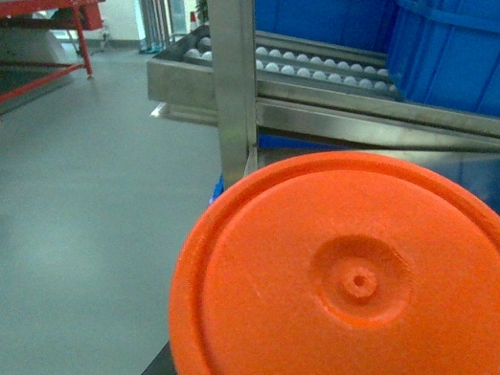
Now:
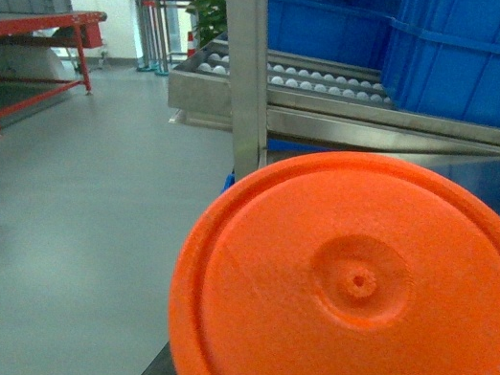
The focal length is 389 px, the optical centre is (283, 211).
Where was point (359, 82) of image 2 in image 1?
[363, 68]
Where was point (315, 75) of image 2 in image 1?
[315, 60]
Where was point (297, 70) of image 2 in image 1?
[295, 54]
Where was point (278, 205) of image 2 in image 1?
moved
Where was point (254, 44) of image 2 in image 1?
[238, 29]
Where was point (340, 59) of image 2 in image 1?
[343, 42]
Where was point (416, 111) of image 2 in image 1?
[423, 102]
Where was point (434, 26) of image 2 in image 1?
[446, 5]
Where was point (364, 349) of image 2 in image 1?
moved
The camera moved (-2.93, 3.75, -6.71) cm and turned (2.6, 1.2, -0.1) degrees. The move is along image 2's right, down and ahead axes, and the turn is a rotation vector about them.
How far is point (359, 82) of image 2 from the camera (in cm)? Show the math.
In image 1: (363, 68)
Lens distortion: small
Without the rotation = (363, 68) rotated by (-2.6, -1.2, 0.1) degrees = (354, 88)
Shift in y = 88 - 82 = 6 px, too small to triangulate
Depth by eye ≈ 115.2 cm
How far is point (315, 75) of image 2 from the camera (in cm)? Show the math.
In image 1: (315, 60)
Lens distortion: small
Without the rotation = (315, 60) rotated by (-2.6, -1.2, 0.1) degrees = (307, 80)
Shift in x = 307 - 315 = -8 px, too small to triangulate
Depth by eye ≈ 109.4 cm
